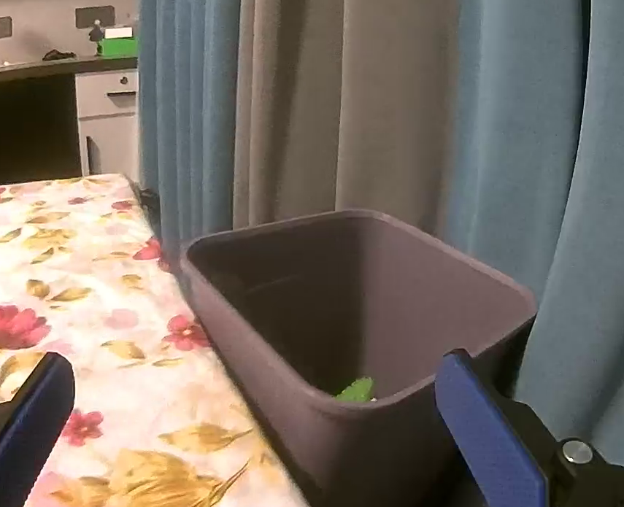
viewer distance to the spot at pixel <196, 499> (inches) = 8
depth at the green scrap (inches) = 18
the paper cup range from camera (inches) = not in view
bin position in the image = <359, 314>
